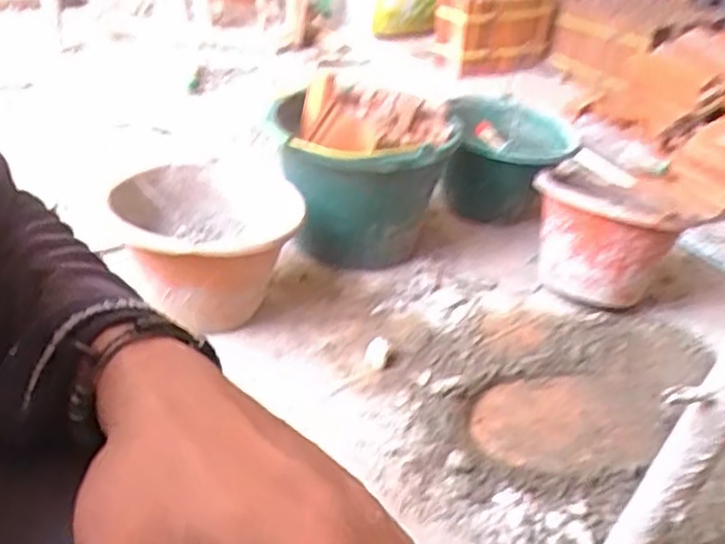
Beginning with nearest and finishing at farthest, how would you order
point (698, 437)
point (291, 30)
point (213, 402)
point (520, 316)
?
point (213, 402)
point (698, 437)
point (520, 316)
point (291, 30)

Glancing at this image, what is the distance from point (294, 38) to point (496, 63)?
0.606 metres

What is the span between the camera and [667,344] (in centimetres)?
104.4

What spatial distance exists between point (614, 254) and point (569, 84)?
1.231m

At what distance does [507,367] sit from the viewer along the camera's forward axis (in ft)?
3.153

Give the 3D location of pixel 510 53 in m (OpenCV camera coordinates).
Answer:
(0.484, -0.713, 2.275)

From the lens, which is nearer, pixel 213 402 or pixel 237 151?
pixel 213 402

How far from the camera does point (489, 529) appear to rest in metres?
0.741

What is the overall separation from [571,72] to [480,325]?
1.319 metres

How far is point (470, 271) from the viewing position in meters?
1.133

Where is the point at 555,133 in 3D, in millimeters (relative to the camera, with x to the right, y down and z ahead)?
(362, -260, 1307)

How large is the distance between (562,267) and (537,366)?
17.8cm

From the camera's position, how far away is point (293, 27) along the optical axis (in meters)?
2.056

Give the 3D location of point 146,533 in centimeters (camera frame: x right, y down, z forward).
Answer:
(-6.0, 7.3, 19.5)

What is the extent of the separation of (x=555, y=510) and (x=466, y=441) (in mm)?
125

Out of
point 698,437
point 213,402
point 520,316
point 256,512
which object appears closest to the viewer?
point 256,512

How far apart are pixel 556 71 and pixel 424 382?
1.514 meters

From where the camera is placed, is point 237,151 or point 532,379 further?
point 237,151

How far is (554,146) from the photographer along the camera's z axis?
1334mm

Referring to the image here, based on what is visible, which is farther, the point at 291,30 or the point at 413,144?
the point at 291,30

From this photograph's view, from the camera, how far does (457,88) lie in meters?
2.193

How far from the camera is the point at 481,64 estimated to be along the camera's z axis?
1980 mm

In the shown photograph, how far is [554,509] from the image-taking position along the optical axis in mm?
765
